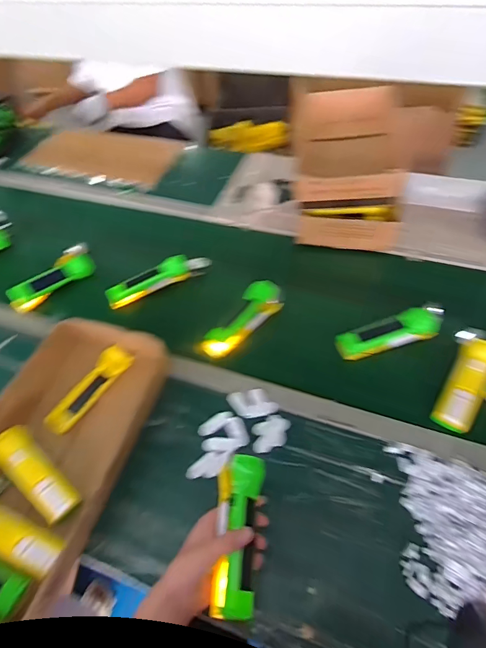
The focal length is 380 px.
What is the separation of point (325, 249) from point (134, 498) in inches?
25.92

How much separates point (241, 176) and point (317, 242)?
1.171 feet

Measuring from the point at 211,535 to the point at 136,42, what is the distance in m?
2.072

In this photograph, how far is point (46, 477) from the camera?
0.560 m

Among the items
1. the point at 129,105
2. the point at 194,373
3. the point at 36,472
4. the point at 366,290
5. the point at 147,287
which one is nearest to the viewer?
the point at 36,472

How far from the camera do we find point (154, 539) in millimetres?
536

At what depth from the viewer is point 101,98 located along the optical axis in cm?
158.6

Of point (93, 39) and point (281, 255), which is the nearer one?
point (281, 255)

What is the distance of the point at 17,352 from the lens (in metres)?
0.742

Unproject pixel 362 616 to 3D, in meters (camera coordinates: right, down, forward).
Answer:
(0.151, 0.372, 0.477)

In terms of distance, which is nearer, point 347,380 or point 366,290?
point 347,380

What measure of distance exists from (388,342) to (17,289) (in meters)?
0.750

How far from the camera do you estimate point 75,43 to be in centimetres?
162.2

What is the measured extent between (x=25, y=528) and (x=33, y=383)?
0.743 ft

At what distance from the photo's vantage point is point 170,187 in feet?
3.458

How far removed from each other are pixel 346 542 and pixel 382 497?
0.080 meters

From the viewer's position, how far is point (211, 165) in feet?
3.753

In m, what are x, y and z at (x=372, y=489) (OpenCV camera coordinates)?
(0.187, 0.239, 0.541)

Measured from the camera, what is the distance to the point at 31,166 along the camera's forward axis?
116.9 cm

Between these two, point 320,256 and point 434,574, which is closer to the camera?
point 434,574

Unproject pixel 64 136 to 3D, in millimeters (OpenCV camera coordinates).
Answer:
(-617, -649, 1300)

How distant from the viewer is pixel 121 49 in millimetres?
1729

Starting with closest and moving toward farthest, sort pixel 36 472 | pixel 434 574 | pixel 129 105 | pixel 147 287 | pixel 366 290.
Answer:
pixel 434 574 < pixel 36 472 < pixel 147 287 < pixel 366 290 < pixel 129 105
